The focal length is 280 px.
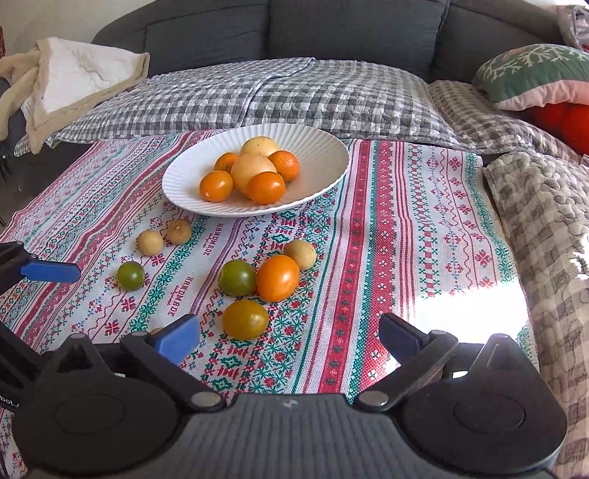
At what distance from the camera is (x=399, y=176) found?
0.332 m

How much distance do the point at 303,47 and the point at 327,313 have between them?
89.5cm

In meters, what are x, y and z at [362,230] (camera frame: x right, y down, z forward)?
(0.063, -0.008, 0.259)

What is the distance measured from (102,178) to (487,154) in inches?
23.76

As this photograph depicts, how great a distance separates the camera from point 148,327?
204 mm

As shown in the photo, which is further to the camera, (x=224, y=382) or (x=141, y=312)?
(x=141, y=312)

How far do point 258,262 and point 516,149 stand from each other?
0.383 meters

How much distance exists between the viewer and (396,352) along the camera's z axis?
105 millimetres

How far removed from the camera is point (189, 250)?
0.266 metres

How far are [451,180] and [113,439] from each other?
39.1 centimetres

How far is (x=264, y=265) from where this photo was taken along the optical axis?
0.699 feet

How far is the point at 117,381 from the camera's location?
0.052 meters

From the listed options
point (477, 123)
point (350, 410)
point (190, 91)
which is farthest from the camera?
point (190, 91)

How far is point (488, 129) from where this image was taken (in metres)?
0.341

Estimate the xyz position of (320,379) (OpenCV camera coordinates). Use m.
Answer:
(0.017, 0.089, 0.166)

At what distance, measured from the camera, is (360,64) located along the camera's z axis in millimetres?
692

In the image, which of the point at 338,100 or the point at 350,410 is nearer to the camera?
the point at 350,410

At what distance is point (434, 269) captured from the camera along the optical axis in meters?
0.226

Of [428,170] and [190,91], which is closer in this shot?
[428,170]

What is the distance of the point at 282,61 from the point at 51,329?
0.887 m

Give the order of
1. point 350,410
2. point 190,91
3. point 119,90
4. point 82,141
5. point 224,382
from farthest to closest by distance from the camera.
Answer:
1. point 119,90
2. point 82,141
3. point 190,91
4. point 224,382
5. point 350,410

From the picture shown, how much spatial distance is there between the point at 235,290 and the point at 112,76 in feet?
4.159

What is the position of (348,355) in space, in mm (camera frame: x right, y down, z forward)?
(37, 78, 178)
